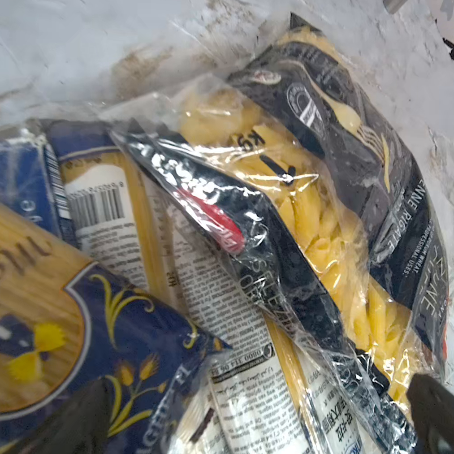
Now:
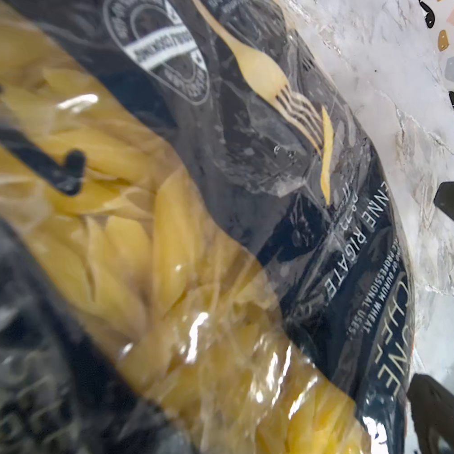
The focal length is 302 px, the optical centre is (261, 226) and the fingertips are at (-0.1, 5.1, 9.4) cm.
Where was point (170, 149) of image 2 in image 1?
[323, 163]
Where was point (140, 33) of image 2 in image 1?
[302, 109]
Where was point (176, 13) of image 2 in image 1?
[307, 92]
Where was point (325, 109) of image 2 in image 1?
[382, 135]
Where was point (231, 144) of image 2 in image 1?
[339, 159]
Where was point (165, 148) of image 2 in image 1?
[320, 163]
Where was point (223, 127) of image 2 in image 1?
[333, 151]
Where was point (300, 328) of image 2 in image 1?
[375, 268]
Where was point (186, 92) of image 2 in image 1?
[320, 134]
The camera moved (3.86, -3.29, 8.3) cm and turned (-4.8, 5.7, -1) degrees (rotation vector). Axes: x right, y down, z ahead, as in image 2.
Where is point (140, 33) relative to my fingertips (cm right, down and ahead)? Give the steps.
Match in image 1: (302, 109)
Lens distortion: small
With the camera's turn undone = (302, 109) rotated by (4.8, -5.7, 1) degrees = (275, 81)
Disparity in x = 275 - 140 = 135 px
Pixels from centre = 275 - 261 = 14 px
Depth = (focal length * move right - pixels from centre * move ahead) / disparity = (302 * 3.86 - 14 * 8.3) / 135 = (1165.72 - 116.2) / 135 = 1049.52 / 135 = 7.8 cm
Right of the camera: about -3.1 cm
Down from the camera: about -4.6 cm
From the fingertips = (right, down, depth) - fingertips = (-3.1, -4.6, 7.8) - (-0.1, 5.1, 9.4) = (-3.0, -9.7, -1.6) cm
Is that point where the fingertips would close? no
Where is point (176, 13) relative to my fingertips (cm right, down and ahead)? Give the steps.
Match in image 1: (307, 92)
Lens distortion: small
With the camera's turn undone = (307, 92) rotated by (4.8, -5.7, 1) degrees = (281, 63)
Disparity in x = 281 - 176 = 105 px
Pixels from centre = 281 - 261 = 20 px
Depth = (focal length * move right - pixels from centre * move ahead) / disparity = (302 * 3.86 - 20 * 8.3) / 105 = (1165.72 - 166) / 105 = 999.72 / 105 = 9.5 cm
Right of the camera: about -2.7 cm
Down from the camera: about -6.3 cm
From the fingertips = (right, down, depth) - fingertips = (-2.7, -6.3, 9.5) - (-0.1, 5.1, 9.4) = (-2.6, -11.4, 0.1) cm
Is that point where the fingertips would close? no
